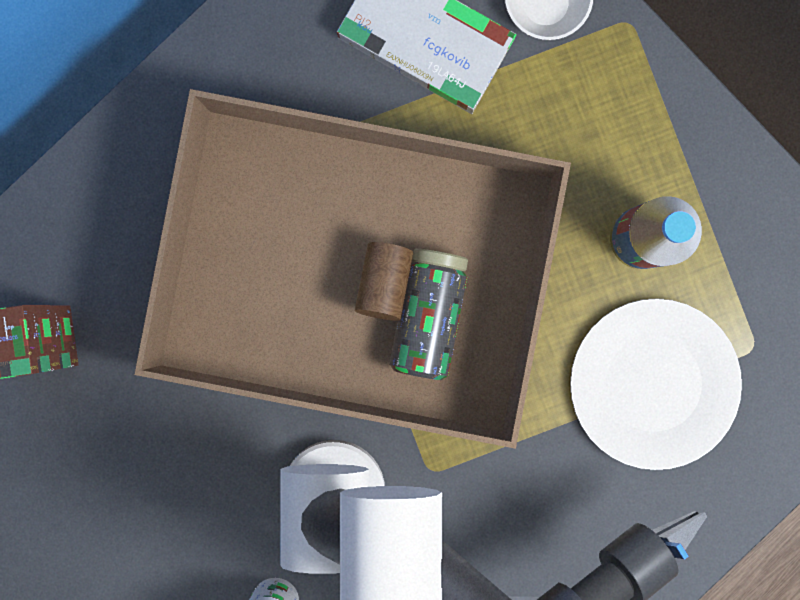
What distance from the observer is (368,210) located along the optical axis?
4.940 feet

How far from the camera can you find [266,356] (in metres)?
1.505

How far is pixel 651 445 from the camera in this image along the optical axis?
1.497m

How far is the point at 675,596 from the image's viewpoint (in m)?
1.508

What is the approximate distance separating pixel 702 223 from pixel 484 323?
26.9 cm

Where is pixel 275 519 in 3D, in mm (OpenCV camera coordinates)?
(-139, 246, 1508)

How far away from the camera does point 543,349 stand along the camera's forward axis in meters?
1.508

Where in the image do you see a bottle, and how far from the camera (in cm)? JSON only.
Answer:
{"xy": [656, 233], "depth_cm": 132.8}

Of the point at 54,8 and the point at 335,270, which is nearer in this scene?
the point at 54,8

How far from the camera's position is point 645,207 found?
1357mm

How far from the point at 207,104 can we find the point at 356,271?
0.246 m

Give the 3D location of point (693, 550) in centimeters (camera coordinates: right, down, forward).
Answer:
(32.9, 28.0, 150.8)

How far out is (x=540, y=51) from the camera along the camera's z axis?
151.1 centimetres

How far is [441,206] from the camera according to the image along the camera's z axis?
1.506 meters

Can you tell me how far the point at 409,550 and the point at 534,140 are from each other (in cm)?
57.2

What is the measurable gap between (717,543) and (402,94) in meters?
0.614

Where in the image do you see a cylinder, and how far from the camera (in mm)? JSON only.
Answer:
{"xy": [384, 281], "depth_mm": 1427}
